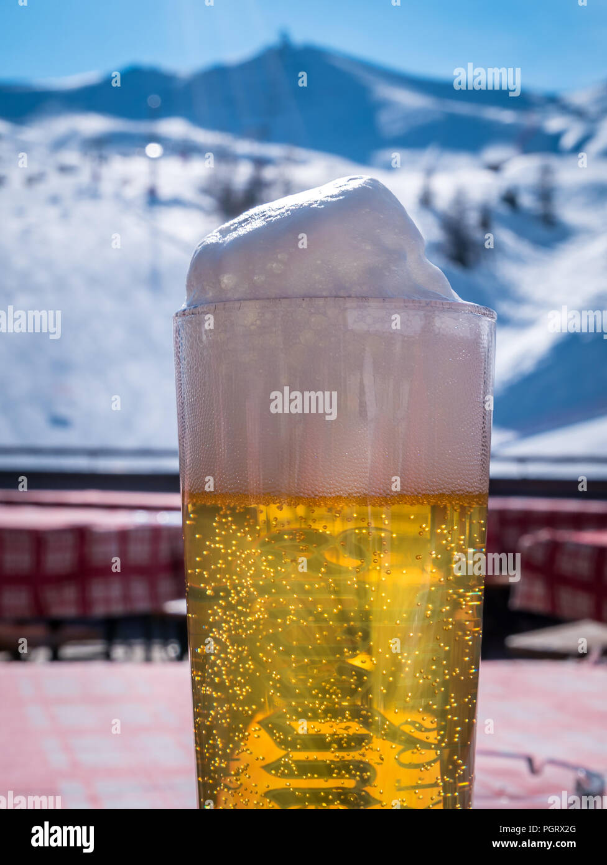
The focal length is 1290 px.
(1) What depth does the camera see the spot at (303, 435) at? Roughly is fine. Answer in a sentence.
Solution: The estimated depth of the spot at (303, 435) from the camera is 32 centimeters.
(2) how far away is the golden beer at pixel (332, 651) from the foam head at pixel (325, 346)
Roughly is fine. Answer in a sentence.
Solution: In the real scene, the foam head at pixel (325, 346) and the golden beer at pixel (332, 651) are separated by 8 centimeters, point to point.
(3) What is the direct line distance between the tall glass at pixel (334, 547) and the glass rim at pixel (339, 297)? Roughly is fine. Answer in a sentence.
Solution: The distance from the tall glass at pixel (334, 547) to the glass rim at pixel (339, 297) is 6 centimeters.
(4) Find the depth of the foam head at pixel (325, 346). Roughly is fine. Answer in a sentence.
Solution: The range from the camera to the foam head at pixel (325, 346) is 32 centimeters.
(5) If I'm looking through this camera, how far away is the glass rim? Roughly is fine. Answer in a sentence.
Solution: In camera coordinates, the glass rim has a depth of 32 centimeters.
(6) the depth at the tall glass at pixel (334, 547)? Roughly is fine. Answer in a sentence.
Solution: The camera sees the tall glass at pixel (334, 547) at a depth of 32 centimeters.
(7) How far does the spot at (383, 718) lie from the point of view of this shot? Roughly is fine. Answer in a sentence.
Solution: The z-distance from the camera to the spot at (383, 718) is 32 centimeters.
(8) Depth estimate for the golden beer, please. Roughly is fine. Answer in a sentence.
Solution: The range from the camera to the golden beer is 32 centimeters.
